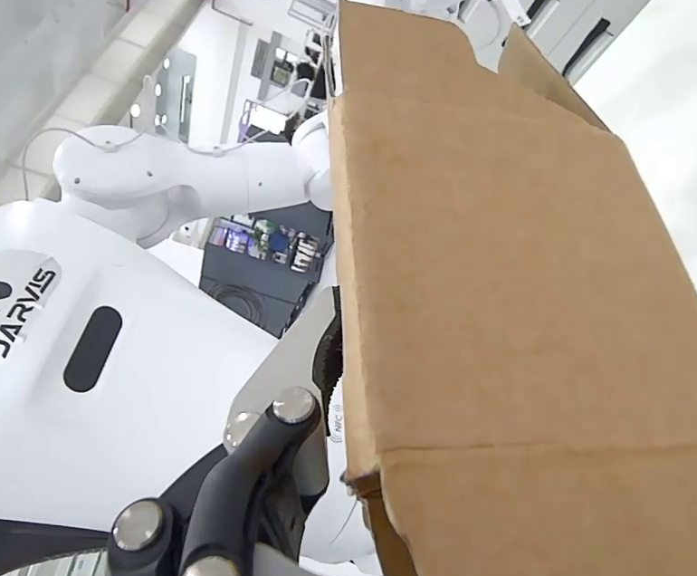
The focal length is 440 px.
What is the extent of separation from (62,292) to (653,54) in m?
0.670

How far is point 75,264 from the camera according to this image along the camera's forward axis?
352mm

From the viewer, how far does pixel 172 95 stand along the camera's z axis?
564.5cm

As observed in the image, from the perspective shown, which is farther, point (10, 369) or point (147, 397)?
point (147, 397)

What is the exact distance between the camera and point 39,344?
1.009ft

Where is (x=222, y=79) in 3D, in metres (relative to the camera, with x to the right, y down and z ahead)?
(-1.664, -2.640, 5.712)

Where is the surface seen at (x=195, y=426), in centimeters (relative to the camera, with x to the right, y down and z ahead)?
(-12.9, 11.6, 36.4)

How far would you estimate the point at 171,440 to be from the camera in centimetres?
35.0

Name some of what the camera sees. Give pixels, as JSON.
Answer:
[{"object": "long panel", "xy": [510, 343]}]

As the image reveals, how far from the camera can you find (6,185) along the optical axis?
15.009 ft

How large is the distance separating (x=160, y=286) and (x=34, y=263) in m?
0.093

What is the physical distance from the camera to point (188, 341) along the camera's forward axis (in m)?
0.390

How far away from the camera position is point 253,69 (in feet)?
18.886

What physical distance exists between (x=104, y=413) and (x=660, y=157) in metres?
0.584

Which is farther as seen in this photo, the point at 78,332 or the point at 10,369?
the point at 78,332

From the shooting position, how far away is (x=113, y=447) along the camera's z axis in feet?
1.063

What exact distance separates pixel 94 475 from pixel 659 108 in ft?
2.140
